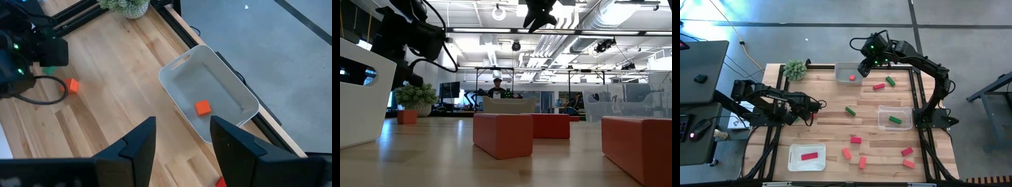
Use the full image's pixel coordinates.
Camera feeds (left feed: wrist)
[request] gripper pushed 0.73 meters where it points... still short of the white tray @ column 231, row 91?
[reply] No
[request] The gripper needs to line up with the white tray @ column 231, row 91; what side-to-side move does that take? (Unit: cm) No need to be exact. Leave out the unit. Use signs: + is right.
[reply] +14
